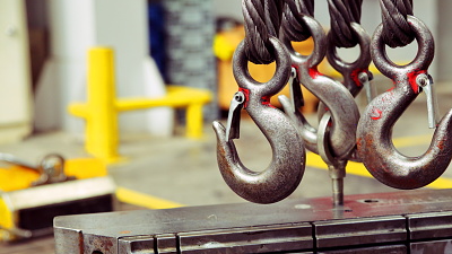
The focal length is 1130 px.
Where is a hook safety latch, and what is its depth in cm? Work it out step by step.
Pixel: (431, 98)
Opposite edges: (423, 73), (435, 127)
Span in pixels = sqrt((435 - 423)**2 + (127 - 73)**2) = 55 px
Actual span ~ 7.0 cm
Depth = focal length * actual span / span in pixels = 1130 * 7.0 / 55 = 143.8 cm
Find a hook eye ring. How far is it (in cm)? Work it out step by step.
Pixel: (416, 62)
Opposite edges: (373, 61), (433, 41)
Span in pixels = sqrt((433 - 373)**2 + (61 - 41)**2) = 63 px
Actual span ~ 8.2 cm
Depth = focal length * actual span / span in pixels = 1130 * 8.2 / 63 = 147.1 cm
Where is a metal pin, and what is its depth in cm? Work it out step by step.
Pixel: (331, 161)
Opposite edges: (323, 114), (341, 204)
Span in pixels = sqrt((341 - 323)**2 + (204 - 114)**2) = 92 px
Actual span ~ 13.6 cm
Depth = focal length * actual span / span in pixels = 1130 * 13.6 / 92 = 167.0 cm
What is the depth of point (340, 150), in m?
1.631
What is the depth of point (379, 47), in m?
1.477
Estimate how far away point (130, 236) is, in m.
1.518
